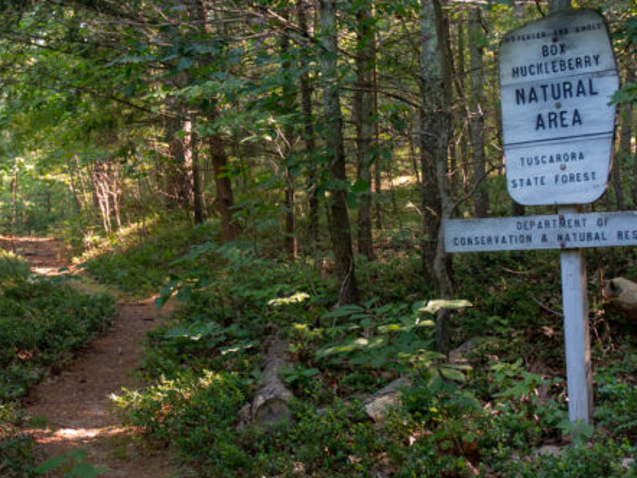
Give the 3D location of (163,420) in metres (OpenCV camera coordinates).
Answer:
(-1.71, 2.02, 6.76)

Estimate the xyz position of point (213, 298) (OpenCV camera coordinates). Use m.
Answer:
(-1.83, 1.03, 10.62)

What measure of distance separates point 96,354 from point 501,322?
737 cm

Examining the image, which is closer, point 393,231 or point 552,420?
point 552,420

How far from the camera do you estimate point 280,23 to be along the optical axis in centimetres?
768

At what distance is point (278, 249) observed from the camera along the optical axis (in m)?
15.0

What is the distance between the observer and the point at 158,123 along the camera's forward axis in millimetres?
13903

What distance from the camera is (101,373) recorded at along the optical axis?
9.83m

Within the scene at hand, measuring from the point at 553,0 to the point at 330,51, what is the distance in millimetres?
2574

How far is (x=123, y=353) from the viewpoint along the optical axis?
35.7ft

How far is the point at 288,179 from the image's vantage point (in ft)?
22.3

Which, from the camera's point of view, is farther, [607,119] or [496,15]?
[496,15]

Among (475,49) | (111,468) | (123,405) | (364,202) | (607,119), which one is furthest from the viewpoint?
(475,49)

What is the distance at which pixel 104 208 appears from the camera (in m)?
22.3

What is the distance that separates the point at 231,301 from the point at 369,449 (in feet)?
18.7

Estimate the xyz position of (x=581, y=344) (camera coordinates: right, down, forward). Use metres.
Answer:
(1.89, 0.76, 4.31)

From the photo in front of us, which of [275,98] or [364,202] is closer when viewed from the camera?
[275,98]

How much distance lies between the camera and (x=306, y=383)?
21.5ft

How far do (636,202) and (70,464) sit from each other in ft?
24.2

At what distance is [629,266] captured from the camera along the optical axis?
23.1 feet

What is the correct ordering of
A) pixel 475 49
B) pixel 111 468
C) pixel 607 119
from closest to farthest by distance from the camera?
pixel 607 119 < pixel 111 468 < pixel 475 49

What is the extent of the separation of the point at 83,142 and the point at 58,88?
4.01m

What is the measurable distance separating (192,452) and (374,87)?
4181mm
